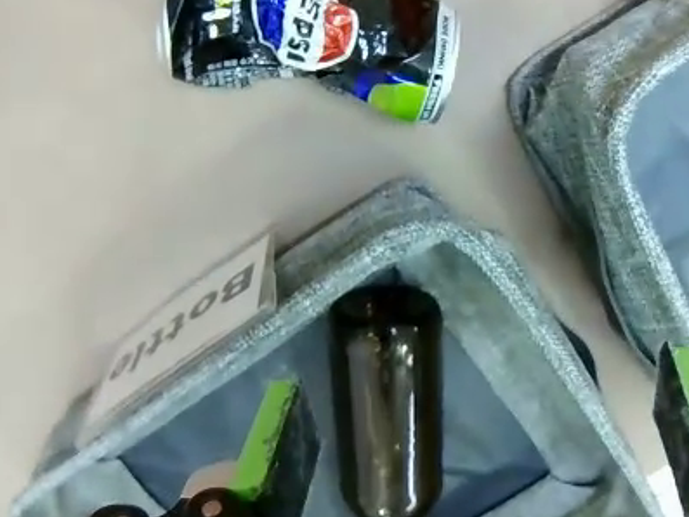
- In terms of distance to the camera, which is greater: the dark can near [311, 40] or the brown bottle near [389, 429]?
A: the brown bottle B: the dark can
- A
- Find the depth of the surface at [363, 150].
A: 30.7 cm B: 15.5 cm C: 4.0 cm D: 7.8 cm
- A
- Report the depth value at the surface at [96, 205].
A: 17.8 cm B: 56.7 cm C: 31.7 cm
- C
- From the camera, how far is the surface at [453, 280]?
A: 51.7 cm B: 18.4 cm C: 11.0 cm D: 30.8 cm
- D
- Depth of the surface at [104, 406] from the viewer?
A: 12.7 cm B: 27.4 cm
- B
